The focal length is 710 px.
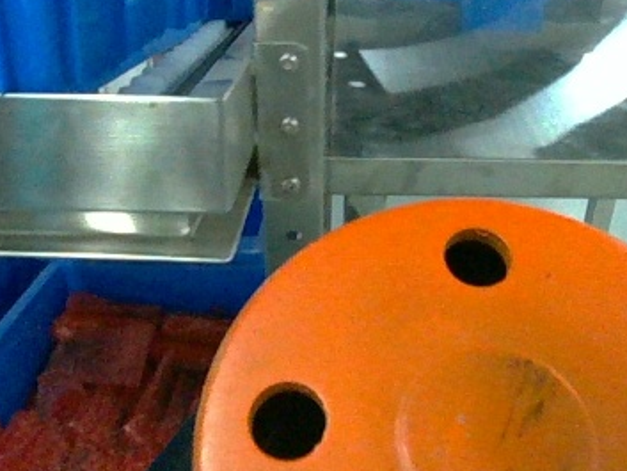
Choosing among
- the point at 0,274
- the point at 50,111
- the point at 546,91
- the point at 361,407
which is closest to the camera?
the point at 361,407

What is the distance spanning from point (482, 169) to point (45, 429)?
1.845ft

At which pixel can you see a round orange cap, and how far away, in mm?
(501, 432), 73 mm

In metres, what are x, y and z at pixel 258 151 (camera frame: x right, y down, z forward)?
(-0.041, -0.063, 0.542)

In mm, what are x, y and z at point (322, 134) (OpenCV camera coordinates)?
(7, -76, 534)

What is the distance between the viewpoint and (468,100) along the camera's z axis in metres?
0.748

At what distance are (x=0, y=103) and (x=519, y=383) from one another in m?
0.371

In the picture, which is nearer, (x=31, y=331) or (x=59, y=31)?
(x=59, y=31)

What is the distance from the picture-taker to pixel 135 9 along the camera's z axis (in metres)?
0.522

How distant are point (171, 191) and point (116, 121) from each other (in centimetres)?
4.9

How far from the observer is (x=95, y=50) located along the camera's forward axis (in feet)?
1.472

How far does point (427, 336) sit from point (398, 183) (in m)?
0.558

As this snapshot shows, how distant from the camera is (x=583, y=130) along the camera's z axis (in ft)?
2.228

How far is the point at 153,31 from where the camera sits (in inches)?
22.87

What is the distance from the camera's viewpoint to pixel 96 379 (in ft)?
3.032

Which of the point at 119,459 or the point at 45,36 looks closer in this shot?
the point at 45,36

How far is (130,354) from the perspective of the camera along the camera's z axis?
38.00 inches

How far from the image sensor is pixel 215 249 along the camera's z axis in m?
0.438
